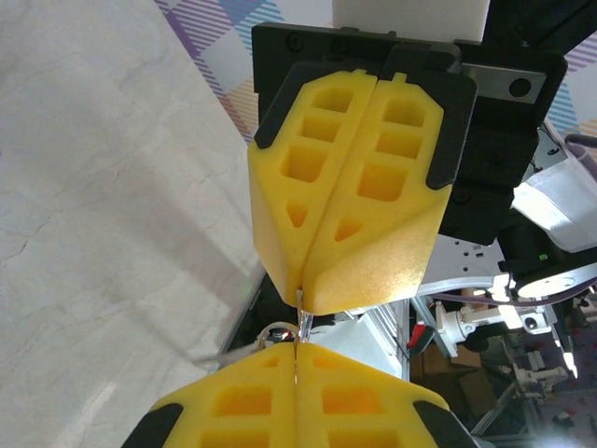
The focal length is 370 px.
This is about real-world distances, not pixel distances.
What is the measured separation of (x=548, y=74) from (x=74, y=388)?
0.387m

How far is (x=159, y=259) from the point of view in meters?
0.440

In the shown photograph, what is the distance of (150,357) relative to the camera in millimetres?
386

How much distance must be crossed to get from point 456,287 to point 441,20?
1.186 ft

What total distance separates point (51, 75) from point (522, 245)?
558mm

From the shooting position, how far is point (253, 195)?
0.095 meters

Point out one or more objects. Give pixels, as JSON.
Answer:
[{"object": "key", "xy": [303, 325]}]

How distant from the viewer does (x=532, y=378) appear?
340.6 centimetres

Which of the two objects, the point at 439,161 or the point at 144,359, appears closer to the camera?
the point at 439,161

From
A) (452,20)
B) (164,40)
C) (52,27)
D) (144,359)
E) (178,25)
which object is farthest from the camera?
(178,25)

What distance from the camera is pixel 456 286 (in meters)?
0.422

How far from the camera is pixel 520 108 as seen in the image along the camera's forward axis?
122 millimetres

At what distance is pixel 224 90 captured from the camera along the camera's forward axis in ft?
2.400

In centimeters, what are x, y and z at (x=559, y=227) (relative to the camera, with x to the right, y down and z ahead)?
(23.3, 0.2, 31.7)

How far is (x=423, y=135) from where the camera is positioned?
0.292 ft

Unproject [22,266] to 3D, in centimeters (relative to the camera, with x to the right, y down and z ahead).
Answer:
(-23.5, 3.6, 31.5)

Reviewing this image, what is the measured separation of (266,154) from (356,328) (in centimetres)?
78.3
